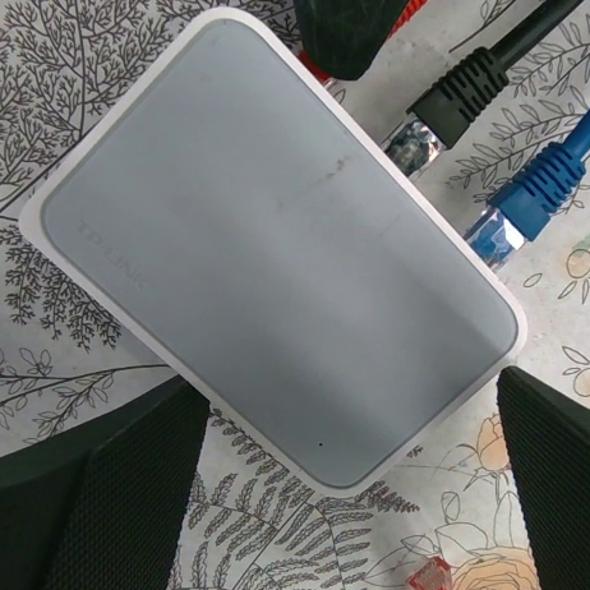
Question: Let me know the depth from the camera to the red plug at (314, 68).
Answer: 12.4 centimeters

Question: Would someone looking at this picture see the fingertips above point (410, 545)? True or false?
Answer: true

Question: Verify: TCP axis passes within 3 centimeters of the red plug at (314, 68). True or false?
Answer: false

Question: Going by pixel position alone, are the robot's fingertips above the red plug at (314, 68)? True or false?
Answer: false

